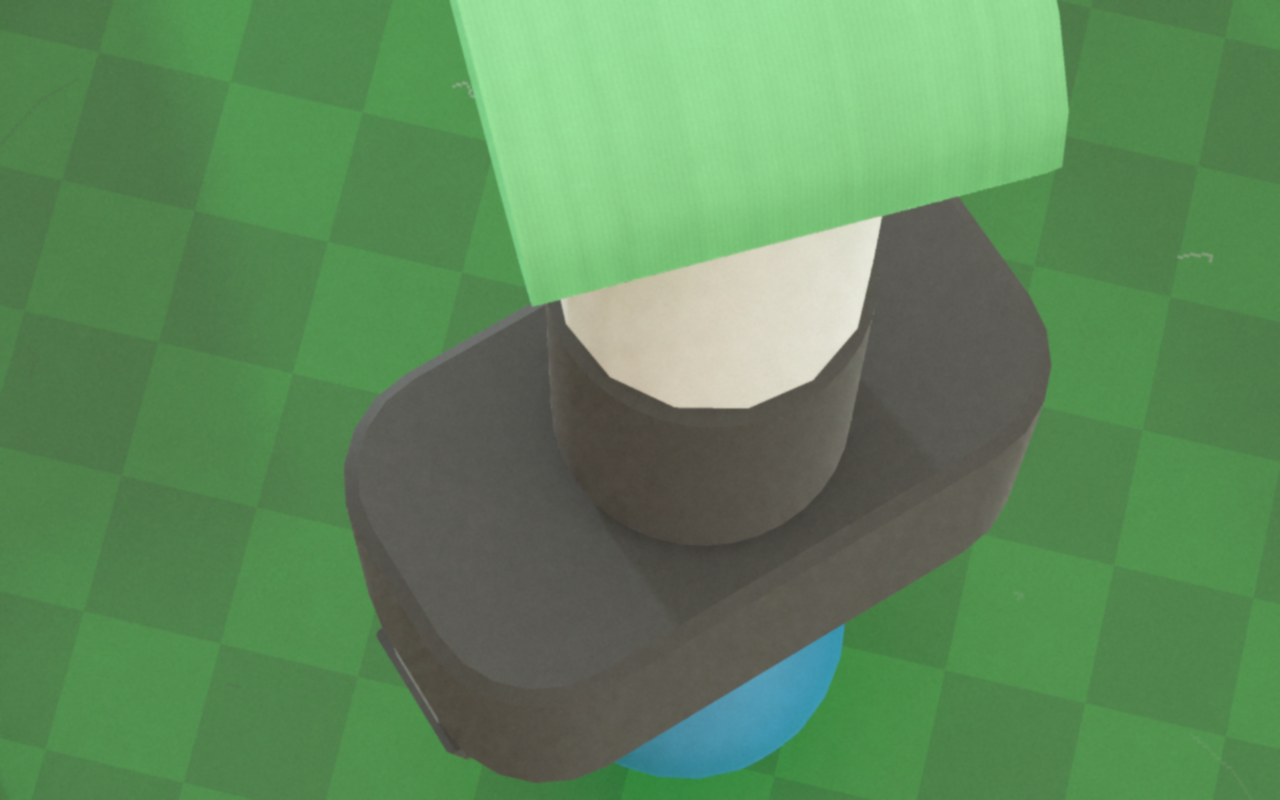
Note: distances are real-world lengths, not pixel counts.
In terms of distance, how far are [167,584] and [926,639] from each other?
162mm

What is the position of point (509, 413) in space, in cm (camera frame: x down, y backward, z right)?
(0.2, -44.1, -1.9)

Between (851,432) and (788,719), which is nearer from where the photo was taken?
(851,432)

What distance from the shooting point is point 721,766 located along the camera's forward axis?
0.528 metres

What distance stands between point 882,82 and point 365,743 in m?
0.363

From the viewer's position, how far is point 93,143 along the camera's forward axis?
66.8cm

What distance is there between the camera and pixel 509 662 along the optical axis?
16.85 inches

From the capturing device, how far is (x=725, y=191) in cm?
30.8

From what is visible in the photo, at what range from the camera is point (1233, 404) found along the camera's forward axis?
654mm

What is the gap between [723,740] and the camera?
52.0 centimetres

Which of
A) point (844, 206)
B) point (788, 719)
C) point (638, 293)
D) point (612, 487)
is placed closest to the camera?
point (844, 206)

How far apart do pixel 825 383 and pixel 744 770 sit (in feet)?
0.866

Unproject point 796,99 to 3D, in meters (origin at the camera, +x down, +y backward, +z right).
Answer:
(-0.030, -0.303, 0.016)

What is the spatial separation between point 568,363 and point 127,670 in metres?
0.278

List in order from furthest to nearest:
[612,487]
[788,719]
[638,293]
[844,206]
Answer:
[788,719], [612,487], [638,293], [844,206]

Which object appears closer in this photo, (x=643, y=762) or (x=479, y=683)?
(x=479, y=683)

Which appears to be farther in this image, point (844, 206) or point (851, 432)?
point (851, 432)

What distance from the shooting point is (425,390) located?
17.42 inches

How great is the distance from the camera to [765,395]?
0.382 meters

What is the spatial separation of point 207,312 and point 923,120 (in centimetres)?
37.4

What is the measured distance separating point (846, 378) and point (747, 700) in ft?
0.436

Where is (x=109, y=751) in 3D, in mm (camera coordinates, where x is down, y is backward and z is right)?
(74, -642, -112)

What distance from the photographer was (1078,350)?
2.154 feet
